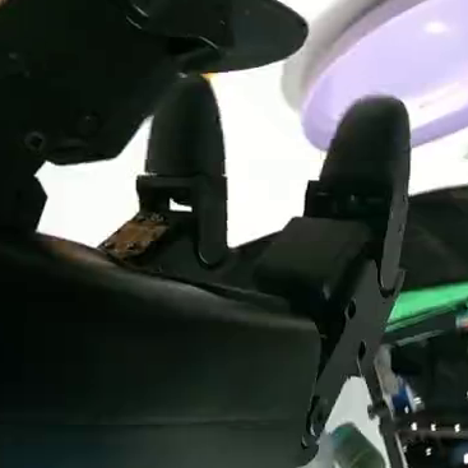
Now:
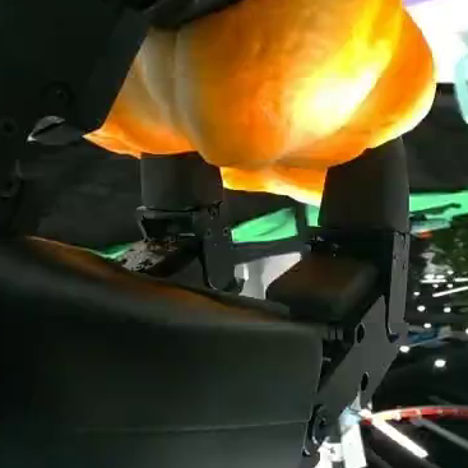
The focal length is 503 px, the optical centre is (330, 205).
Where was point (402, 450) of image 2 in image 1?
out of view
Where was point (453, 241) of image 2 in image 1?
out of view
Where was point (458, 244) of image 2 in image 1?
out of view
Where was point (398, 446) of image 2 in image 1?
out of view
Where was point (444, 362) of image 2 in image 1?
out of view
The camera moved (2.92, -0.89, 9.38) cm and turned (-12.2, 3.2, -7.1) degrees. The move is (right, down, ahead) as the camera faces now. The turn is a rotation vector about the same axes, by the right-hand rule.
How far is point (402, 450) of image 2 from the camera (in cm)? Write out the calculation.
Match in image 1: out of view, so can't triangulate
Depth by eye ≈ 306.5 cm
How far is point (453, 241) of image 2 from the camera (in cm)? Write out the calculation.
Match in image 1: out of view, so can't triangulate
Depth by eye ≈ 397.4 cm
